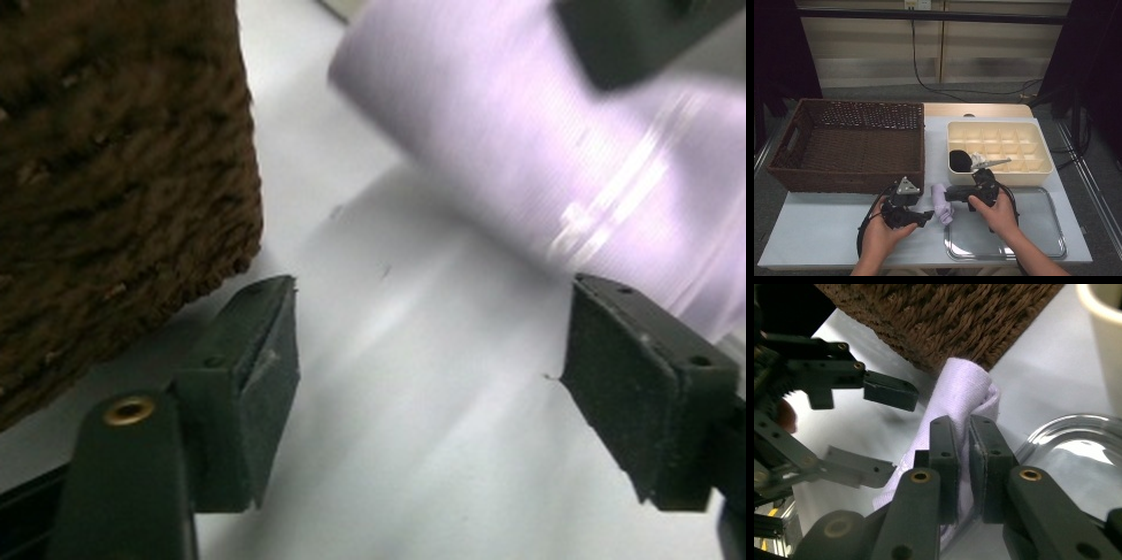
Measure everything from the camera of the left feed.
For this image, determine the depth of the spot at (x=460, y=175).
Options: 105 mm | 159 mm | 366 mm | 242 mm
105 mm
How far into the scene is the cloth @ (x=544, y=150), counting from the camera?
Options: 64 mm | 147 mm | 97 mm
97 mm
Work out how far the cloth @ (x=544, y=150) is from the spot at (x=215, y=38).
Options: 62 mm | 37 mm
62 mm
What's farther from the viewpoint: the spot at (x=215, y=38) or the spot at (x=374, y=278)?
Options: the spot at (x=215, y=38) | the spot at (x=374, y=278)
the spot at (x=374, y=278)
What's the length of the vector from the spot at (x=3, y=332) to the spot at (x=374, y=278)?
Options: 78 mm | 45 mm
78 mm
Along the viewing direction, how far away is the spot at (x=709, y=136)?
Options: 152 mm | 91 mm
91 mm
What's the spatial distance between the spot at (x=383, y=59) and the spot at (x=460, y=175)?
Options: 56 mm | 28 mm
28 mm
